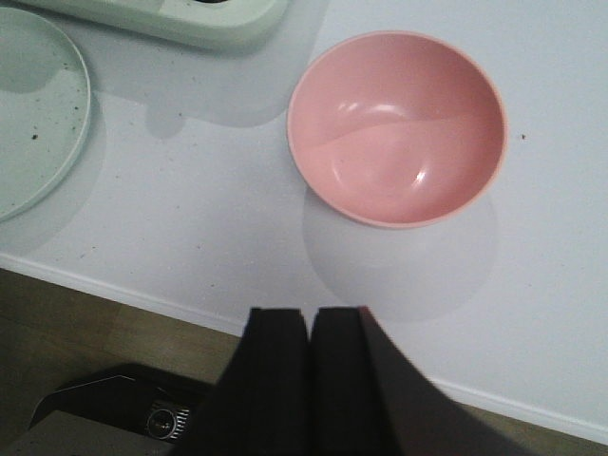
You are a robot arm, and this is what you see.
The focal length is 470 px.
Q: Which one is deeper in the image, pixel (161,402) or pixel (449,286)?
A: pixel (161,402)
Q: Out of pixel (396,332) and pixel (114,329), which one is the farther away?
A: pixel (114,329)
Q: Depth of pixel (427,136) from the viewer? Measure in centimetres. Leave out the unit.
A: 34.1
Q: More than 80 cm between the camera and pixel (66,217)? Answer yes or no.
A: no
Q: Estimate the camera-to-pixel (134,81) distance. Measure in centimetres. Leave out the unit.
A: 37.0
